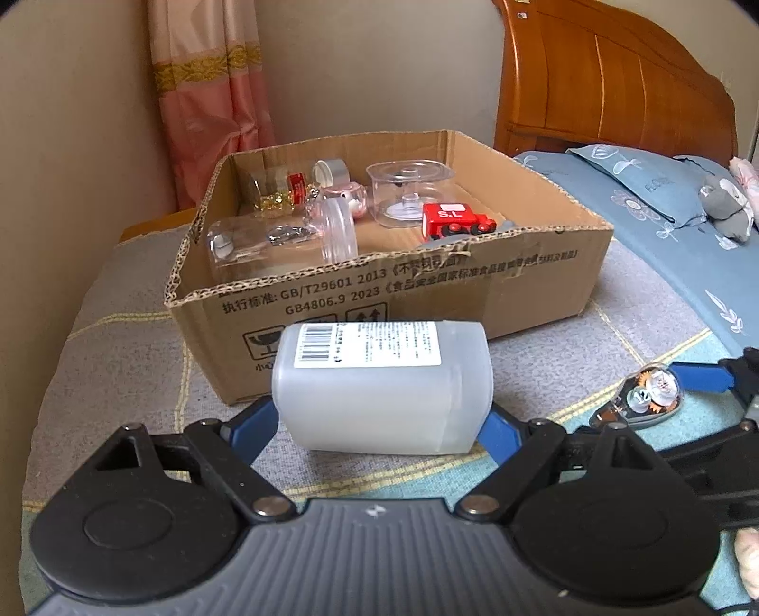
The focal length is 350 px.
Measure the straight-line distance from the wooden headboard at (616, 85) to the blue pillow at (641, 185).
A. 0.313 metres B. 0.469 metres C. 0.209 metres D. 0.701 metres
B.
Measure the straight-line distance from the translucent white bottle at (380, 393) to the pink curtain at (212, 104).
A. 0.684 metres B. 0.230 metres C. 1.181 metres D. 0.397 metres
A.
Measure the straight-line distance from the red toy train at (450, 220) to the cardboard box at (428, 294).
A. 0.097 metres B. 0.136 metres
A.
Ignore everything else; how wide is the translucent white bottle?
A. 0.080 metres B. 0.168 metres C. 0.038 metres D. 0.355 metres
A.
Which sits in front relative to the camera, the blue pillow or the pink curtain?
A. the pink curtain B. the blue pillow
A.
